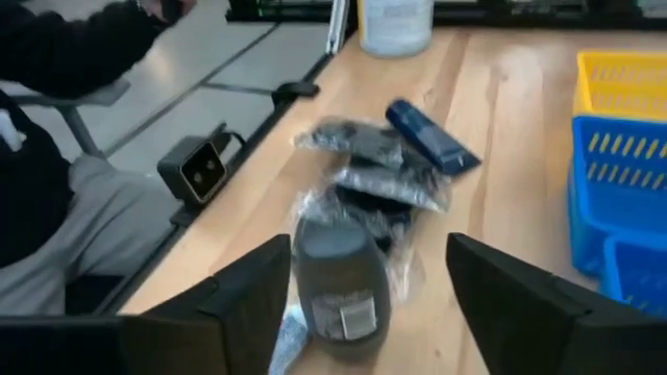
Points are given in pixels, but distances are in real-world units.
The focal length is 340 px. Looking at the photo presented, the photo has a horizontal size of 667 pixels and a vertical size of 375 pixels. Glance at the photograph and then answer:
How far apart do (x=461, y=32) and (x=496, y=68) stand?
12.5cm

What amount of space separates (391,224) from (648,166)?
0.642ft

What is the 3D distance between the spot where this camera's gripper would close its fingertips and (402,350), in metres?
0.124

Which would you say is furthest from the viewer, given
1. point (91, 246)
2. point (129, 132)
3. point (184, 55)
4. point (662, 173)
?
point (184, 55)

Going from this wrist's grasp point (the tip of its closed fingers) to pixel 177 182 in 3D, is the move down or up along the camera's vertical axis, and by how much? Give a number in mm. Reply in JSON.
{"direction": "up", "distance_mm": 24}

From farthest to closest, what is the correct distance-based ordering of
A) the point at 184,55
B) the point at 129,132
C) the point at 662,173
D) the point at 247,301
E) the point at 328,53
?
1. the point at 184,55
2. the point at 129,132
3. the point at 328,53
4. the point at 662,173
5. the point at 247,301

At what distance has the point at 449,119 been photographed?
1.182 ft

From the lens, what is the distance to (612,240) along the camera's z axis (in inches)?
6.79

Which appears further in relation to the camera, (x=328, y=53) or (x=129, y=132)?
(x=129, y=132)

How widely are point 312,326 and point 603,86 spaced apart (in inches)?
13.93

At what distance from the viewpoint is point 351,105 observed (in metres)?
0.403

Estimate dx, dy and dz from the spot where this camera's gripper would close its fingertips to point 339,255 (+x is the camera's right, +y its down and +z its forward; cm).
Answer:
(-0.9, 0.9, 3.3)

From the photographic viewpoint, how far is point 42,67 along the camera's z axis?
61.4 centimetres

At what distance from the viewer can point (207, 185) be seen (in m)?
0.300

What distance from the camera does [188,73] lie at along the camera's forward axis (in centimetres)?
258.2

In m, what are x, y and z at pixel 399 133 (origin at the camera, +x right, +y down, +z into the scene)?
(0.065, -0.055, 0.337)

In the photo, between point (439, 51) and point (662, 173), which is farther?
point (439, 51)

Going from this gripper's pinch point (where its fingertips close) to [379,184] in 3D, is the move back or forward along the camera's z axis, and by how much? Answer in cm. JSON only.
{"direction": "forward", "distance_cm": 14.6}

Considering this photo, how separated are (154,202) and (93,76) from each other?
0.922ft

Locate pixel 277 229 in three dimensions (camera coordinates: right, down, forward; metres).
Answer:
(-0.047, 0.033, 0.280)

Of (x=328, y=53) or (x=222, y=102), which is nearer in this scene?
(x=328, y=53)

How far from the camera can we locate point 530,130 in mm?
331

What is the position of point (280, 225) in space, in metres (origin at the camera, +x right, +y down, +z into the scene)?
(-0.045, 0.030, 0.282)

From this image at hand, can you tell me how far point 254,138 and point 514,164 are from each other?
265 millimetres

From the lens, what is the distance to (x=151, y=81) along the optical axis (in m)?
2.545

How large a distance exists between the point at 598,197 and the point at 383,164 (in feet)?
0.558

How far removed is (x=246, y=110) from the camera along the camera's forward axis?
81.65 inches
